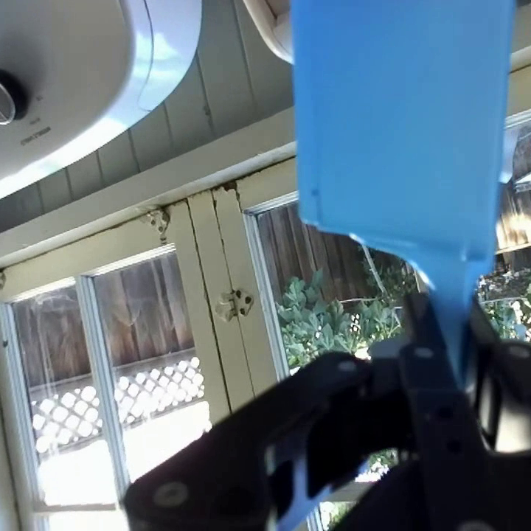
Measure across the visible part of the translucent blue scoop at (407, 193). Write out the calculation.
Real size ~ 5.4 cm
Opposite edges: (299, 193), (498, 193)
Apparent size = 498 - 299 = 199 px
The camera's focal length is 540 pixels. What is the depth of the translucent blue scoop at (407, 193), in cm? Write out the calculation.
Depth = focal length * real size / apparent size = 540 * 5.4 / 199 = 14.7 cm
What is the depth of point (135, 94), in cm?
53.9
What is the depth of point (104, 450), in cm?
101.7
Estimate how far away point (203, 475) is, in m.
0.087
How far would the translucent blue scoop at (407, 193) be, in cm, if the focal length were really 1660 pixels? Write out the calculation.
Depth = focal length * real size / apparent size = 1660 * 5.4 / 199 = 45.0 cm
